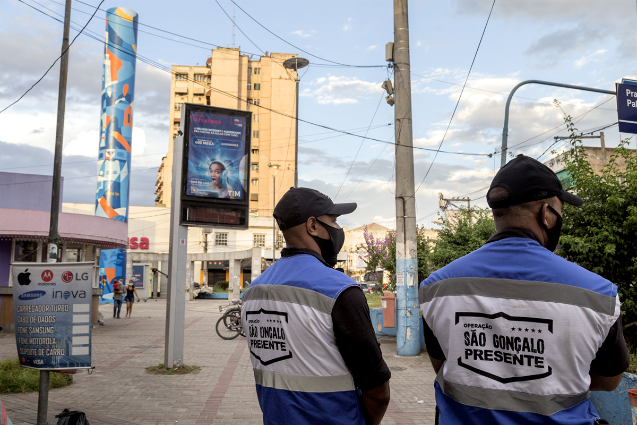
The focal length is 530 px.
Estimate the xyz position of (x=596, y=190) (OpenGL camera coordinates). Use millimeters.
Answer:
(3921, 310, -7488)

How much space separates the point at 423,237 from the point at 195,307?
67.4 ft

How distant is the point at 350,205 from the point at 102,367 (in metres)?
9.32

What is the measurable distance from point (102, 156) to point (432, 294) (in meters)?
34.6

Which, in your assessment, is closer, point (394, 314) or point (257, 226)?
point (394, 314)

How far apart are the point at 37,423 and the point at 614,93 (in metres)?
12.5

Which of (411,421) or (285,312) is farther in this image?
(411,421)

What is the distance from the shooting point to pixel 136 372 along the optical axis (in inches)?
394

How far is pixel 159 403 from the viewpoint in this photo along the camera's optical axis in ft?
24.7

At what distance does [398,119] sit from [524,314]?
35.9 ft

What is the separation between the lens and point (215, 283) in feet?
204

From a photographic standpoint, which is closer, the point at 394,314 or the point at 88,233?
the point at 394,314

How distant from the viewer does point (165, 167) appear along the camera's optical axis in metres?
76.6

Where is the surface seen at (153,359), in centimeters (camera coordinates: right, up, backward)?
(-357, -319, -1152)

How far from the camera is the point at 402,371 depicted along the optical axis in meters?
10.1

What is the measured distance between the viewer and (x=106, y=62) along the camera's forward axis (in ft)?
109

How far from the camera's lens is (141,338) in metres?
15.8

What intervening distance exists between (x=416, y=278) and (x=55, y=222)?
7.46 metres

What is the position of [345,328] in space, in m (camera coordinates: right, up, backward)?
(0.12, -0.50, -2.28)

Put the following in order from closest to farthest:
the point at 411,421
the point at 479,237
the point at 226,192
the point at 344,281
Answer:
the point at 344,281 → the point at 411,421 → the point at 226,192 → the point at 479,237

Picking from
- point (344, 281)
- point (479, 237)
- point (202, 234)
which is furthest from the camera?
point (202, 234)

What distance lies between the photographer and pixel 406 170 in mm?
12188

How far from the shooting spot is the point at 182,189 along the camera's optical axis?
1021 cm
